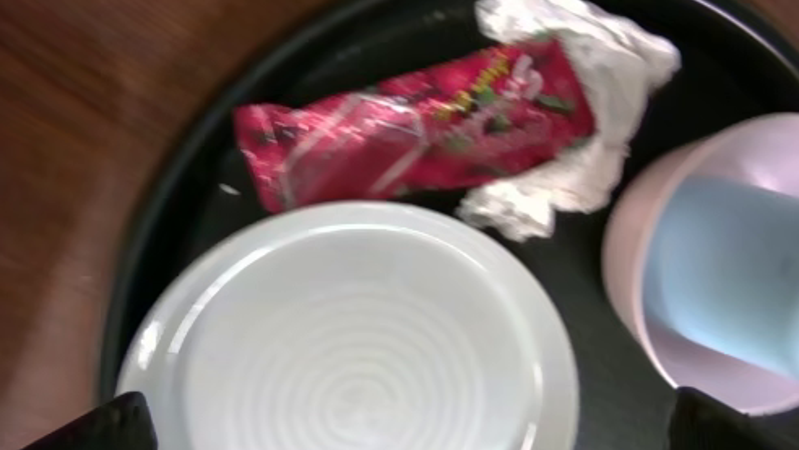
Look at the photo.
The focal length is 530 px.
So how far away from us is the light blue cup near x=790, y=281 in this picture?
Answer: 16.7 centimeters
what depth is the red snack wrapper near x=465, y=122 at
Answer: 20.7 centimeters
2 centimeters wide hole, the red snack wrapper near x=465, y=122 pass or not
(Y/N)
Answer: N
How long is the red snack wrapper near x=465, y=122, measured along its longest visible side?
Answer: 13.0 centimeters
